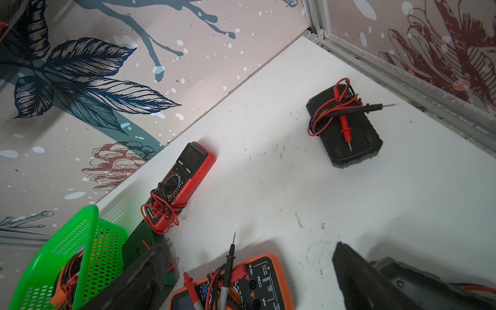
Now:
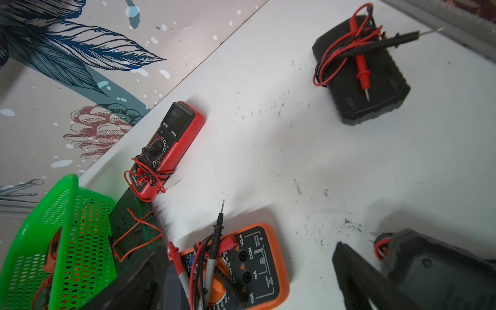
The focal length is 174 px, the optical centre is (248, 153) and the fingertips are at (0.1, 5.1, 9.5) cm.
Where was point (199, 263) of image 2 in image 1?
[213, 292]
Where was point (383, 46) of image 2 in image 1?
[358, 111]
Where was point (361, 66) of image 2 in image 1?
[343, 123]
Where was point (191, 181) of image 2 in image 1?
[202, 214]
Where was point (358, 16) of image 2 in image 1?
[340, 85]
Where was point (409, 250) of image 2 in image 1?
[387, 274]
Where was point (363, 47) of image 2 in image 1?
[344, 111]
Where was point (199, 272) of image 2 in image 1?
[213, 300]
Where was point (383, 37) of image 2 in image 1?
[360, 102]
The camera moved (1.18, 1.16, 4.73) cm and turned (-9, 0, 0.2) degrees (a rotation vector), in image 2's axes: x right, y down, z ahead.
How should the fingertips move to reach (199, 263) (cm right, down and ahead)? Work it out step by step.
In image 1: (213, 292)
Lens distortion: small
With the camera's turn undone = (213, 292) rotated by (9, 0, -0.2) degrees = (217, 252)
Disparity in x = 217 − 199 = 18 px
Pixels from centre = 217 − 248 = -31 px
Depth = (focal length × move right − pixels from centre × move ahead) / disparity = (174 × 1.18 − (-31) × 4.73) / 18 = (205.32 − (-146.63)) / 18 = 351.95 / 18 = 19.6 cm
Right of the camera ≈ -5.6 cm
Down from the camera ≈ 11.6 cm
Offset = (right, down, depth) − fingertips = (-5.6, 11.6, 19.6) − (0.1, 5.1, 9.5) = (-5.7, 6.5, 10.1) cm
Between the fingers? no
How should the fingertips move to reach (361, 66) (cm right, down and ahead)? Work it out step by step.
In image 1: (343, 123)
Lens distortion: small, but non-square pixels can throw off triangulation
Estimated depth ≈ 18.6 cm
Right of the camera ≈ 12.0 cm
Down from the camera ≈ -8.7 cm
Offset = (right, down, depth) − fingertips = (12.0, -8.7, 18.6) − (0.1, 5.1, 9.5) = (11.9, -13.8, 9.1) cm
Between the fingers? no
